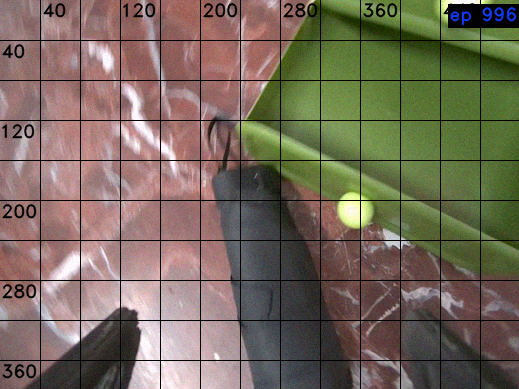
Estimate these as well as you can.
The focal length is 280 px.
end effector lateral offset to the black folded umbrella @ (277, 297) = 4 mm to the right
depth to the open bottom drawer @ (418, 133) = 243 mm
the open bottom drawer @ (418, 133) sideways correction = 128 mm to the right
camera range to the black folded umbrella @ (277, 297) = 169 mm
